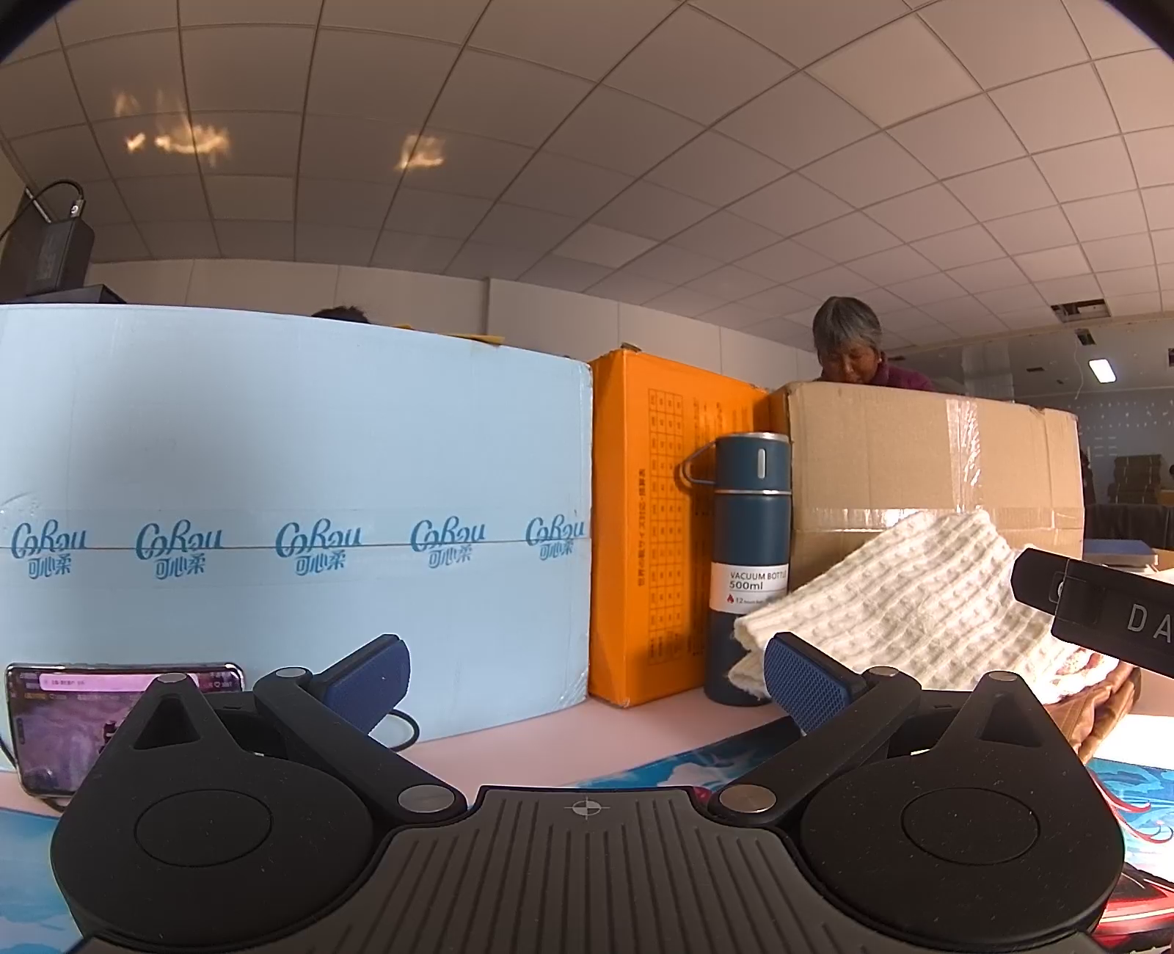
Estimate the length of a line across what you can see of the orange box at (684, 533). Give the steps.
Actual span ~ 28.1 cm
Edge pixels: (684, 691), (685, 365)
Span in the image = sqrt((685 - 684)**2 + (691 - 365)**2) = 326 px
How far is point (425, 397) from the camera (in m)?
0.34
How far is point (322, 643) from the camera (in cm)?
29.1
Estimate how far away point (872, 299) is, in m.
3.90
